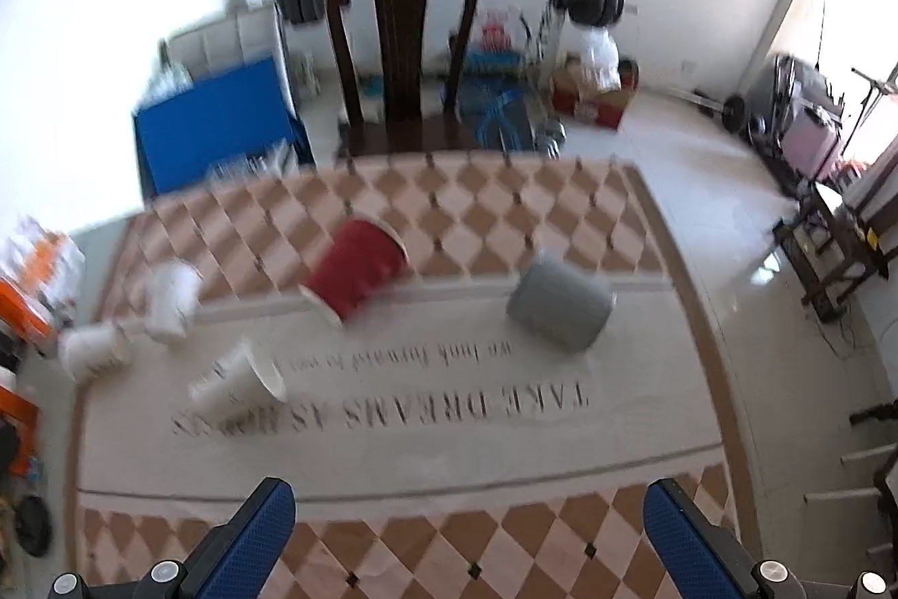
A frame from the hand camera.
The depth of the grey cup is 431 millimetres.
Measured across, the grey cup comes to 101 millimetres.
